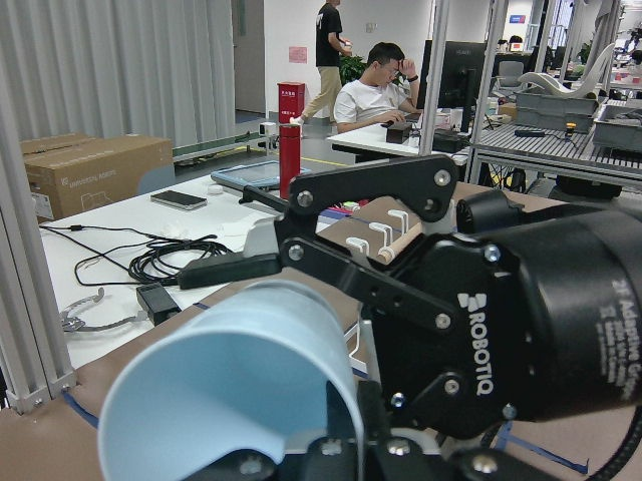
Input: Tell me how much more distant pixel (109, 337) is than pixel (542, 421).
Output: approximately 60.8 cm
Input: Guess how far pixel (442, 42) is from the lens.
Output: approximately 127.8 cm
Input: For pixel (500, 214) and pixel (243, 193), which is farther from the camera?
Output: pixel (243, 193)
Input: What is the Euclidean distance between pixel (542, 421) and pixel (551, 119)?
Output: approximately 232.0 cm
Input: Next, the distance between pixel (288, 291) and pixel (109, 337).
Output: approximately 68.9 cm
Input: What's the distance to pixel (551, 119) from the camera position?
Output: approximately 216.7 cm
Input: what is distance of pixel (288, 291) to the camera
Output: approximately 19.0 cm
